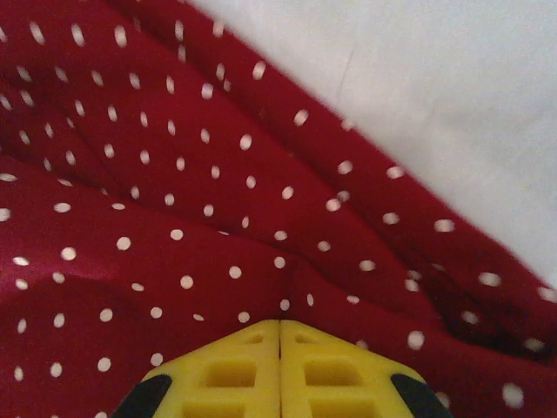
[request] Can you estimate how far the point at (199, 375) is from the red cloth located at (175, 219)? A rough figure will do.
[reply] Around 6 cm
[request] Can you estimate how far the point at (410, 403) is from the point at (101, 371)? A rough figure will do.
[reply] Around 10 cm
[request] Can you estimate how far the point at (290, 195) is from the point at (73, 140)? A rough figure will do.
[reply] Around 9 cm
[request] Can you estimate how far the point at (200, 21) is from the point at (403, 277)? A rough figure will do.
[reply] Around 10 cm
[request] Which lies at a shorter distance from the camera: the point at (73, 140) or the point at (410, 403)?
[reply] The point at (410, 403)
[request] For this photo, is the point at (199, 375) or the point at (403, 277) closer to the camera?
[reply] The point at (199, 375)
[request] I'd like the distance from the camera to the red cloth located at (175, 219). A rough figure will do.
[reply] Around 12 cm
